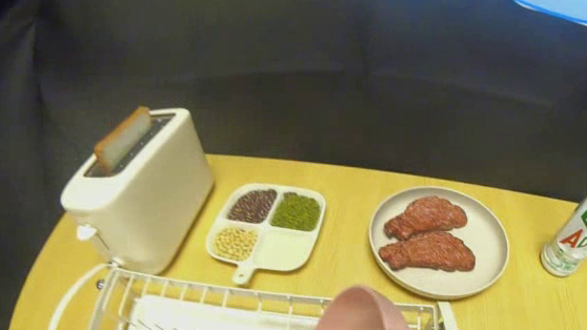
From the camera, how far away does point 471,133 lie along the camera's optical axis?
1.703 ft

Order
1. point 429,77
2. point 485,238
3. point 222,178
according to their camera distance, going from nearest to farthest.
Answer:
point 485,238 < point 429,77 < point 222,178

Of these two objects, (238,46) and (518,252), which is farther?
(238,46)

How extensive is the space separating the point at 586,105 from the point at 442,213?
1.051 feet

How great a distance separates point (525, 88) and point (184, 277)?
593mm

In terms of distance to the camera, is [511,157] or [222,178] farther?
[222,178]

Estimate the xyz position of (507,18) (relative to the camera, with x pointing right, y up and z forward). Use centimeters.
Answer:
(26.1, 26.3, 38.3)

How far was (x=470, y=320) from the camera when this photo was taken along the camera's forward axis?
0.33m

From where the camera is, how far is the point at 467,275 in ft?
1.27

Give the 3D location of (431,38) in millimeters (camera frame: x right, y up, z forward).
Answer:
(177, 224, 452)

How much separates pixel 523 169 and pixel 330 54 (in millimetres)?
407

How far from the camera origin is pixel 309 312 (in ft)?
1.22

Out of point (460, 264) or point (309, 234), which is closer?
point (460, 264)

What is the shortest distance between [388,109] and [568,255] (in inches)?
15.04

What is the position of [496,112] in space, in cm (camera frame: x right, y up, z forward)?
(30.7, 11.1, 47.9)

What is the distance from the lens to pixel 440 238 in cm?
43.2

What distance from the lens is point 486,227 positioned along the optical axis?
0.45 meters

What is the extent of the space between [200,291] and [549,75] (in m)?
0.61

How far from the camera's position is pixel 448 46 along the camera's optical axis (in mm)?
449

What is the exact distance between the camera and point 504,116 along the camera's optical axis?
1.558 feet

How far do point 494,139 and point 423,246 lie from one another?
0.26m

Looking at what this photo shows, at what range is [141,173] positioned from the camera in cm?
41.3

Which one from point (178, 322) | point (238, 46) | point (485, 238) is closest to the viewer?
point (178, 322)
